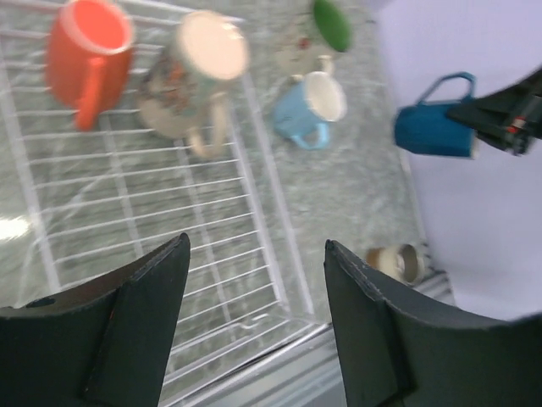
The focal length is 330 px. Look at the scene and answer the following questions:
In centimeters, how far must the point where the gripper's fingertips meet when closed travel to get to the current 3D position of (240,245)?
36.6

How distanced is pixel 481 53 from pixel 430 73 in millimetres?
112

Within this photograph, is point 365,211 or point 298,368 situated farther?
point 365,211

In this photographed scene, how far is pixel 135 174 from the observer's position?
1.438 ft

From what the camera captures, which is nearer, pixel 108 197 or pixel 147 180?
pixel 108 197

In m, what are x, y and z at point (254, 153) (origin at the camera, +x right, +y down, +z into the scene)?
(-0.026, -0.088, 0.559)

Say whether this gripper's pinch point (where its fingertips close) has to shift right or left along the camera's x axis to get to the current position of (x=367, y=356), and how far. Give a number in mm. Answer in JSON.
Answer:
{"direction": "right", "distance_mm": 31}

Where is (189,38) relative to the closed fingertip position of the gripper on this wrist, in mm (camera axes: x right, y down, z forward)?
(-70, -175, 162)

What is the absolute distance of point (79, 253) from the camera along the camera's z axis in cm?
38.5

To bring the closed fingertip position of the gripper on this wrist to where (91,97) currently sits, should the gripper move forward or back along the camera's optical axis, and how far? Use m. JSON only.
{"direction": "forward", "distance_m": 0.165}

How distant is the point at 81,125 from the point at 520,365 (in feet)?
1.246

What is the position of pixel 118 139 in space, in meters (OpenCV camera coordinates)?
(-0.200, -0.087, 0.434)

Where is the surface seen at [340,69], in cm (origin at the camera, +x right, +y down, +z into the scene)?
(15.9, -30.4, 74.0)

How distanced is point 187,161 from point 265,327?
0.278 metres

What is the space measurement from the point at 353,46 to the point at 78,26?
2.162 ft

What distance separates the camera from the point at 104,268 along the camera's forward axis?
39.8cm

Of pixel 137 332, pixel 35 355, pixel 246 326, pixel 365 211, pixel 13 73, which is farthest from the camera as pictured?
pixel 365 211

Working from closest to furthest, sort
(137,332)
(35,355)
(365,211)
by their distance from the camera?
(35,355)
(137,332)
(365,211)

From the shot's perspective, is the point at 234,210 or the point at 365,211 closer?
the point at 234,210

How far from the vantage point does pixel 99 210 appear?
0.406m

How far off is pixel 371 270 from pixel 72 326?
83 mm

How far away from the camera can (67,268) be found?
1.231 feet

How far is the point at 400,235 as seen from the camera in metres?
0.756

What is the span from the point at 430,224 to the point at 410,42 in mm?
464

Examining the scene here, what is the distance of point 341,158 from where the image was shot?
68.6 centimetres

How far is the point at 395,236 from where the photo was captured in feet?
2.442

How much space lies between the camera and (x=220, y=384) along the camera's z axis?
0.452 metres
